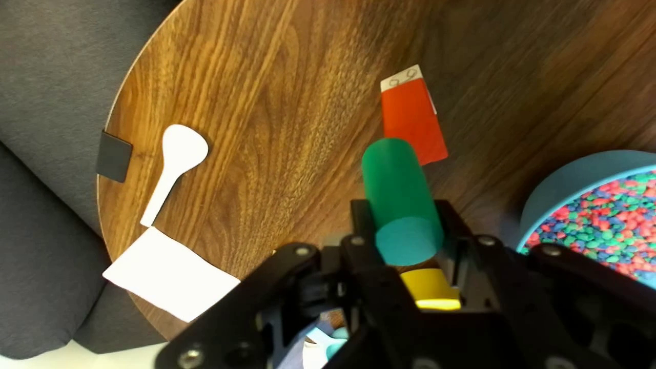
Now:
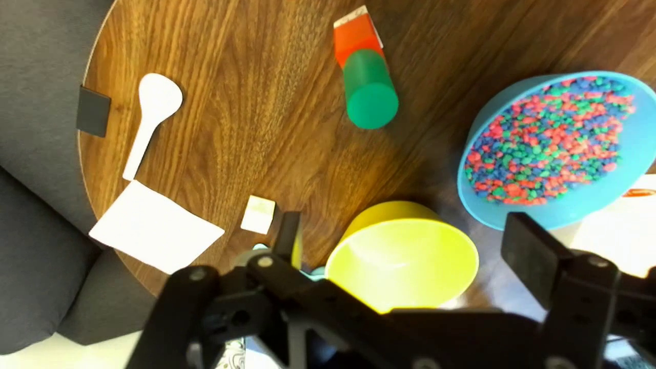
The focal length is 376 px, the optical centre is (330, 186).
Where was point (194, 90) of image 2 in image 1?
[221, 142]
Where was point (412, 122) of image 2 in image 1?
[460, 188]
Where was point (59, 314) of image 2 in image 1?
[75, 323]
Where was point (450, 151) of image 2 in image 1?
[501, 220]
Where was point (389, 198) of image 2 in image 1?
[428, 265]
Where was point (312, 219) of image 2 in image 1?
hidden
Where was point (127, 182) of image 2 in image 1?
[144, 228]
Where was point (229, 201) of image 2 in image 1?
[250, 254]
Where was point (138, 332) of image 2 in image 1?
[150, 345]
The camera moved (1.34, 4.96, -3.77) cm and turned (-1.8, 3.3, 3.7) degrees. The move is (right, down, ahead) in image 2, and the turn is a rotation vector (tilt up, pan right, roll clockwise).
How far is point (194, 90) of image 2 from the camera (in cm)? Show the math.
In image 1: (221, 142)
Lens distortion: small
Without the rotation = (221, 142) rotated by (1.8, -3.3, -3.7) degrees = (194, 137)
Parallax in y = 137 - 90 = 47 px
Pixels from centre = 137 - 186 = -49 px
Depth = (focal length * move down - pixels from centre * move ahead) / parallax = (376 * 4.96 - (-49) * (-3.77)) / 47 = (1864.96 - 184.73) / 47 = 1680.23 / 47 = 35.7 cm
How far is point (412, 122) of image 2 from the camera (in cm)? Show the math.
In image 1: (460, 188)
Lens distortion: small
Without the rotation = (460, 188) rotated by (1.8, -3.3, -3.7) degrees = (436, 169)
Parallax in y = 169 - 122 = 47 px
Pixels from centre = 169 - 186 = -17 px
Depth = (focal length * move down - pixels from centre * move ahead) / parallax = (376 * 4.96 - (-17) * (-3.77)) / 47 = (1864.96 - 64.09) / 47 = 1800.87 / 47 = 38.3 cm
